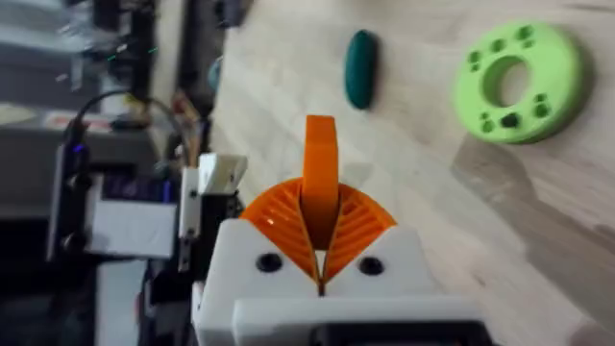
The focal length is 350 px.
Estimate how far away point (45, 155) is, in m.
2.88
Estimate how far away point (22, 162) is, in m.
2.79
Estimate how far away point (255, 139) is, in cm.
70.2
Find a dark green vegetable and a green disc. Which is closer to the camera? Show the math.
Dark green vegetable: at (361, 57), depth: about 39.3 cm
Green disc: at (530, 43), depth: about 24.6 cm
Comparison: 24.6 < 39.3
Closer to the camera: green disc
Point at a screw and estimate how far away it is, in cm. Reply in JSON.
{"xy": [270, 259], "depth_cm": 11.7}
